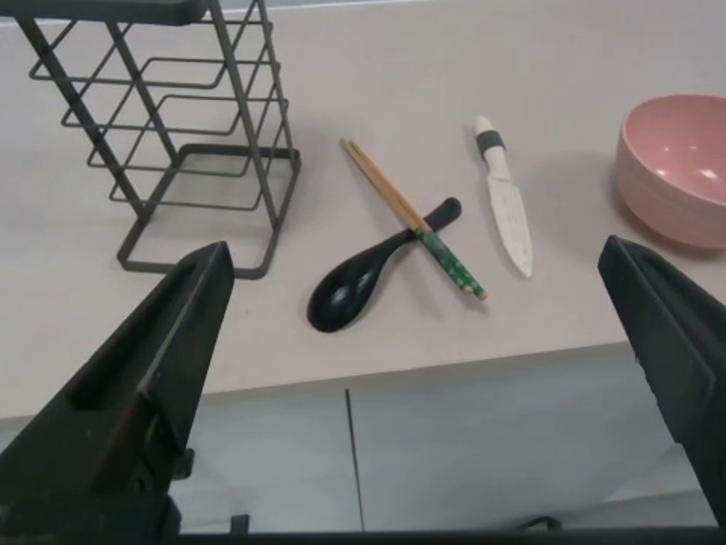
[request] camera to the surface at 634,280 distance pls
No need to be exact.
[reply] 11 centimetres.
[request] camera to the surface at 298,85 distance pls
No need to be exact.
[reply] 57 centimetres.
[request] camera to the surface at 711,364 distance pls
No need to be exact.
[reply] 8 centimetres.
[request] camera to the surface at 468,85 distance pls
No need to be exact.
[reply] 57 centimetres.
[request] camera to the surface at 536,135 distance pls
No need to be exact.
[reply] 50 centimetres.
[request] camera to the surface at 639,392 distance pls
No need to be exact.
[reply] 47 centimetres.
